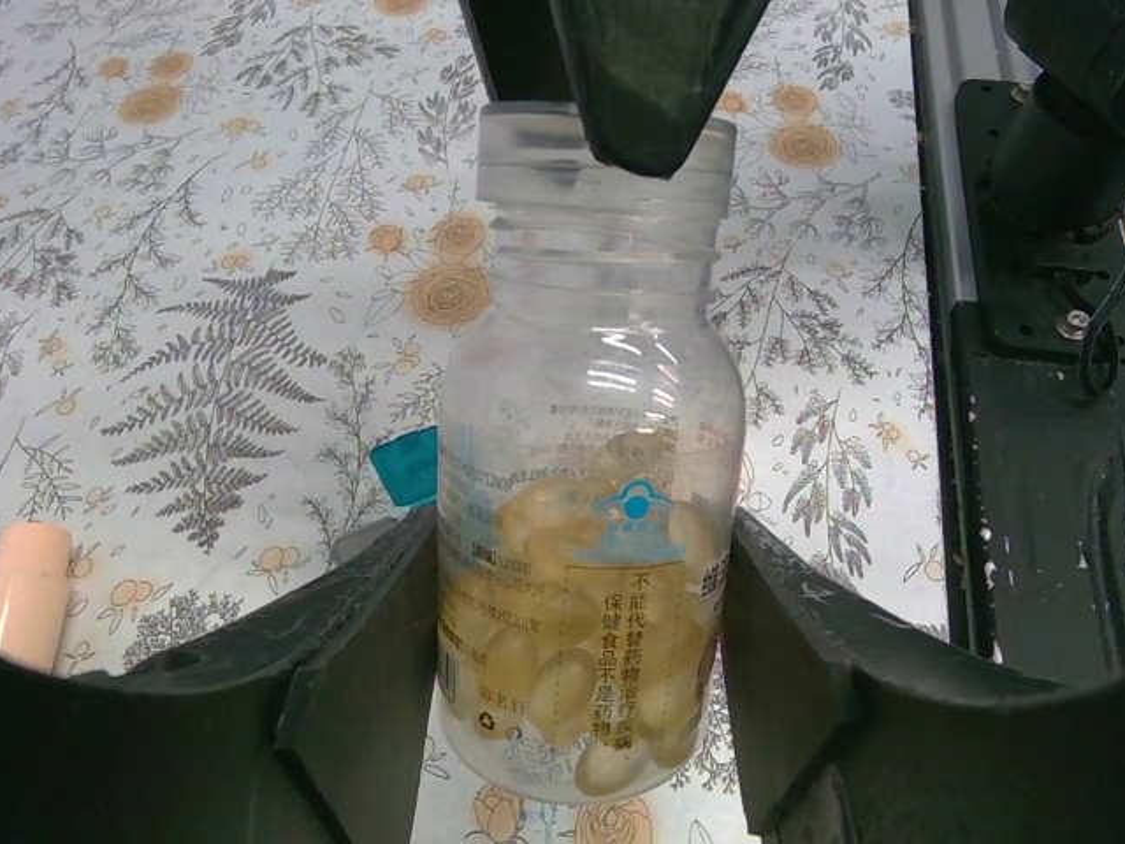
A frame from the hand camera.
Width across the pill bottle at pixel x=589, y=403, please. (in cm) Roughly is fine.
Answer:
5 cm.
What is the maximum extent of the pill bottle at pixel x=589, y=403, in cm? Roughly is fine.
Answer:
10 cm.
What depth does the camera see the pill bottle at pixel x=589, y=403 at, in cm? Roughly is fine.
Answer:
10 cm.
